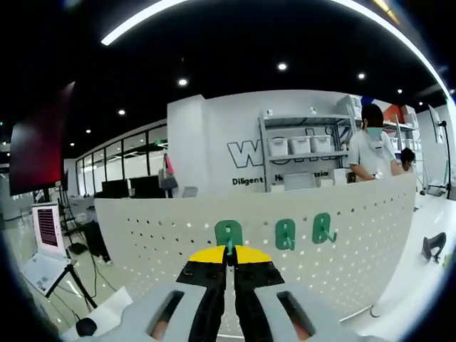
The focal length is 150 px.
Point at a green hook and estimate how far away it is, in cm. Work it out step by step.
Position in the image: (228, 232)
Endpoints: (215, 239), (242, 236)
Apparent size = √((242 - 215)² + (239 - 236)²) = 27 px
True size ≈ 2.4 cm
Depth = focal length × true size / apparent size = 150 × 2.4 / 27 = 13.3 cm
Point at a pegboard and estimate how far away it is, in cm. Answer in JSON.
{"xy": [285, 264], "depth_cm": 17.6}
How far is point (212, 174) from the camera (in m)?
2.694
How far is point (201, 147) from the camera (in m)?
2.430
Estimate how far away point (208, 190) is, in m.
2.497
